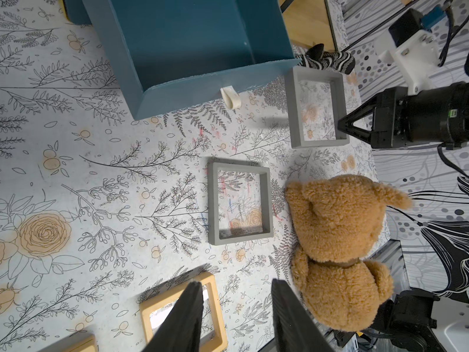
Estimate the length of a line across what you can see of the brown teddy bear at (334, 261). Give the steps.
Actual size ≈ 23.8 cm
Edge pixels: (321, 322), (353, 175)
Apparent size = sqrt((353 - 321)^2 + (322 - 175)^2) = 150 px
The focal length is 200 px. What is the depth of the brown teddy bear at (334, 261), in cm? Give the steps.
Depth = focal length * actual size / apparent size = 200 * 23.8 / 150 = 31.7 cm
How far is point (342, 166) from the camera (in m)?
0.516
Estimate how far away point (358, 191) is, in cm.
30.8
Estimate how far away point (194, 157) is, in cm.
29.1
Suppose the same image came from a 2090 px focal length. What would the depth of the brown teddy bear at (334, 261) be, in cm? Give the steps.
Depth = focal length * actual size / apparent size = 2090 * 23.8 / 150 = 331.6 cm
